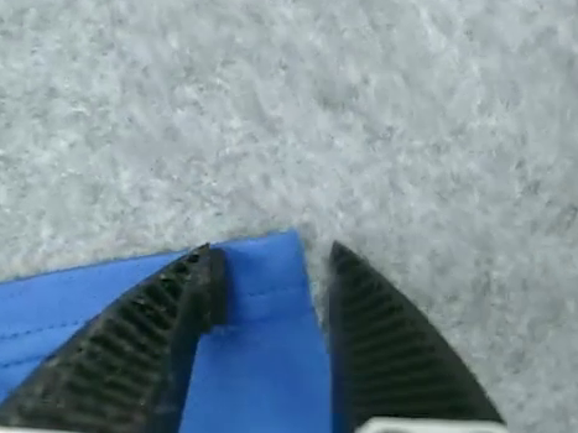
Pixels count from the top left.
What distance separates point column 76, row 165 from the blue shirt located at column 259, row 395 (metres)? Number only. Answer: 0.071
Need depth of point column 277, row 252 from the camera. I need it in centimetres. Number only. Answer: 13.5
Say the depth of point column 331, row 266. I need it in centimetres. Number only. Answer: 13.1
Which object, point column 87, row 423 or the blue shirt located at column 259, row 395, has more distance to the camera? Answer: blue shirt located at column 259, row 395
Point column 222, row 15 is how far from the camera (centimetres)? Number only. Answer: 13.5
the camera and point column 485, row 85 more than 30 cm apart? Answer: Nope
